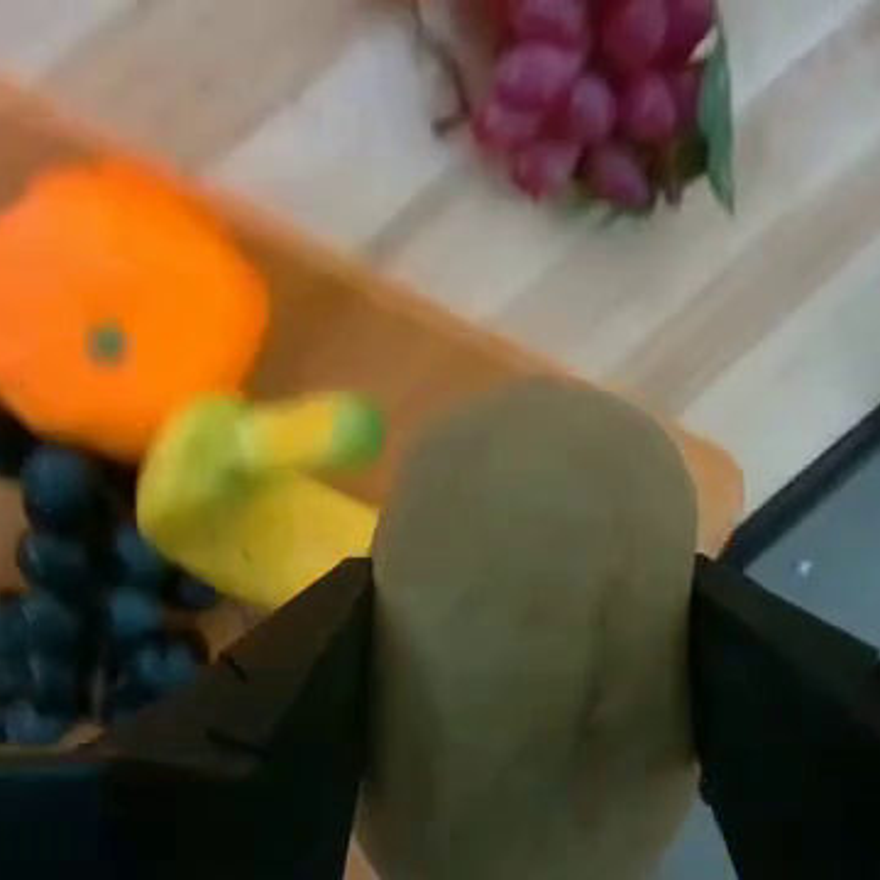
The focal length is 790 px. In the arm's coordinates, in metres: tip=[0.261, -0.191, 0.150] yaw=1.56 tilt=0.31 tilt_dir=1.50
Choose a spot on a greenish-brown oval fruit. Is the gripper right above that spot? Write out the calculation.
Greenish-brown oval fruit: pixel (529, 783)
Where the gripper would land: (530, 586)
Offset right in the image ≈ -0.010 m
Offset up in the image ≈ -0.010 m
Image right, in the arm's axes = (cos(yaw), sin(yaw)) = (cos(1.56), sin(1.56)) = (0.011, 1.000)
Image up, in the arm's axes = (-sin(yaw), cos(yaw)) = (-1.000, 0.011)
Move = offset right × image right + offset up × image up = -0.010 × (0.011, 1.000) + (-0.010) × (-1.000, 0.011) = (0.010, -0.010) m
Target = tip + move = (0.261, -0.191) + (0.010, -0.010) = (0.271, -0.201) m
Distance to move = √(0.010² + (-0.010)²) = 0.014 m
Lined up (within 0.02 m)? 0.014 < 0.02, so yes
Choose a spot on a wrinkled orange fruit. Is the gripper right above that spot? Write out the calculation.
Wrinkled orange fruit: pixel (116, 304)
Where the gripper would land: (530, 586)
Offset right in the image ≈ -0.059 m
Offset up in the image ≈ 0.022 m
Image right, in the arm's axes = (cos(yaw), sin(yaw)) = (cos(1.56), sin(1.56)) = (0.011, 1.000)
Image up, in the arm's axes = (-sin(yaw), cos(yaw)) = (-1.000, 0.011)
Move = offset right × image right + offset up × image up = -0.059 × (0.011, 1.000) + 0.022 × (-1.000, 0.011) = (-0.023, -0.059) m
Target = tip + move = (0.261, -0.191) + (-0.023, -0.059) = (0.238, -0.250) m
Distance to move = √((-0.023)² + (-0.059)²) = 0.063 m
Lined up (within 0.02 m)? 0.063 ≥ 0.02, so no
